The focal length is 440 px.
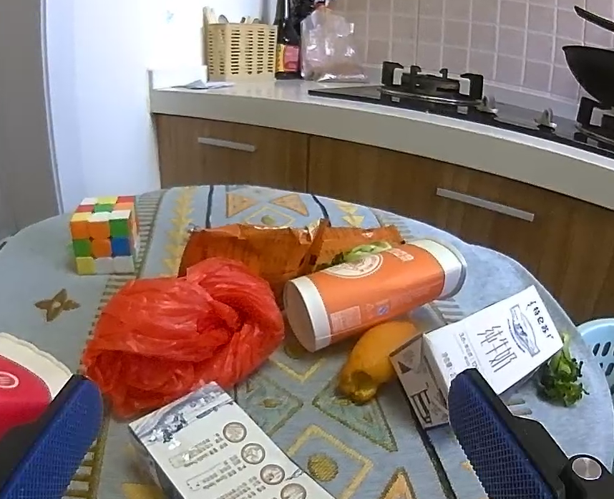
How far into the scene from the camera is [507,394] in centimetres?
27.7

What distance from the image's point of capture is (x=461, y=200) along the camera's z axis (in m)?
0.589

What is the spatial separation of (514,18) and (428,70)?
0.286m

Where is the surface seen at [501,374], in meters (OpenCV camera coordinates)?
(0.122, 0.077, 0.249)

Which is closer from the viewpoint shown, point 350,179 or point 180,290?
point 180,290

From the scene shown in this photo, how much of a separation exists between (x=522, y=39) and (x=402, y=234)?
0.807 m

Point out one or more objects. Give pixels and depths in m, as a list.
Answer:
- red plastic bag [183, 334]: 0.229 m
- orange tube [368, 295]: 0.293 m
- yellow peel [376, 359]: 0.269 m

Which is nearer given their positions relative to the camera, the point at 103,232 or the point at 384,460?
the point at 384,460

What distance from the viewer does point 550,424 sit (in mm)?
257

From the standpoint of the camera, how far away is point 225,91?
31.33 inches

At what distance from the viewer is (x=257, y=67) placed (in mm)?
1001

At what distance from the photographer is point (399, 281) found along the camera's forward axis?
29.8 centimetres

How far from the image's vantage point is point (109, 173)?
83.9 cm

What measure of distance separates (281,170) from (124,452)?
1.974 ft

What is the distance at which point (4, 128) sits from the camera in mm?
829

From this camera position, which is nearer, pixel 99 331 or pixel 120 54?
pixel 99 331

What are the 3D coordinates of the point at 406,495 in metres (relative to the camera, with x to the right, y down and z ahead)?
(0.056, 0.133, 0.210)

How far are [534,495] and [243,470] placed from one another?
0.149 meters
